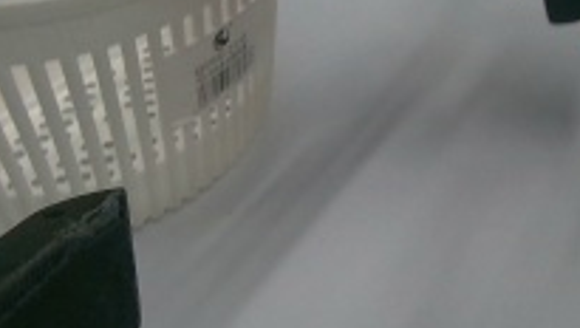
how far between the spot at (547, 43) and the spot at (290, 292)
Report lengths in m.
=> Approximately 0.220 meters.
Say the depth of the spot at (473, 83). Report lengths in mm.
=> 310 millimeters, roughly.
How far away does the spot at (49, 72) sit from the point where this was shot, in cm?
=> The depth is 18.5 centimeters.
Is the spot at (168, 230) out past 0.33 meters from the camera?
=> No
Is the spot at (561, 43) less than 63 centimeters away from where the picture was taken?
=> Yes
